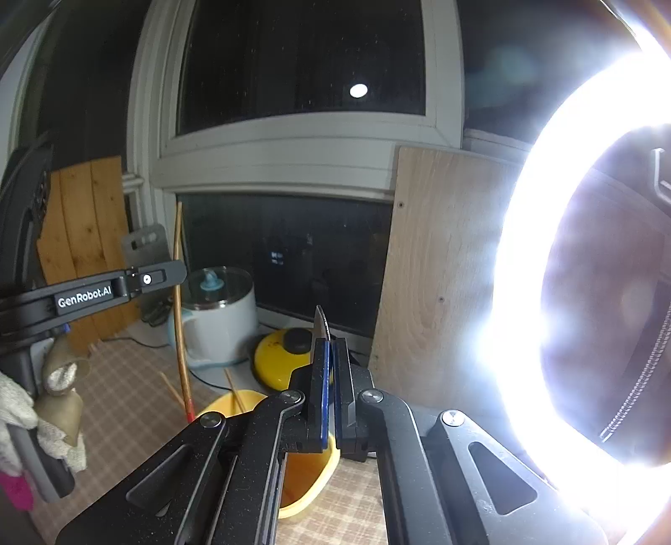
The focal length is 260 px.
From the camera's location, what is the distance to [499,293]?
0.128 m

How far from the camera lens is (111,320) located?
482mm

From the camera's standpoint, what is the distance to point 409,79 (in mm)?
296

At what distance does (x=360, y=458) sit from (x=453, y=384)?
192 millimetres

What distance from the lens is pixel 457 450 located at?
52 millimetres

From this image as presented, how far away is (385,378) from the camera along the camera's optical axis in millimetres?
412

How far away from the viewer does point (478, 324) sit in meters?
0.329

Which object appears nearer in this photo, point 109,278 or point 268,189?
point 109,278

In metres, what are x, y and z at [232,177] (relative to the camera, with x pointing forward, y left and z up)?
(0.446, 0.191, 0.195)

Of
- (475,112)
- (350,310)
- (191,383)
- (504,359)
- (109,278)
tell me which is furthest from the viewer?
(350,310)

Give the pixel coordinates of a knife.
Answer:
(321, 323)

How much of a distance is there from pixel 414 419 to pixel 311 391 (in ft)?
0.118

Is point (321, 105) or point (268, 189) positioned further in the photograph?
point (268, 189)

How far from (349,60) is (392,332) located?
0.453m

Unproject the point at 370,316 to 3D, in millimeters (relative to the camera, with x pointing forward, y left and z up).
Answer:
(530, -82, -79)

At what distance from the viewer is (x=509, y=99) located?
25.8 centimetres

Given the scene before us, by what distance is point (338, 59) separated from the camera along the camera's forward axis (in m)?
0.317

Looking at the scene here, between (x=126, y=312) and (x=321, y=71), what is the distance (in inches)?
28.38
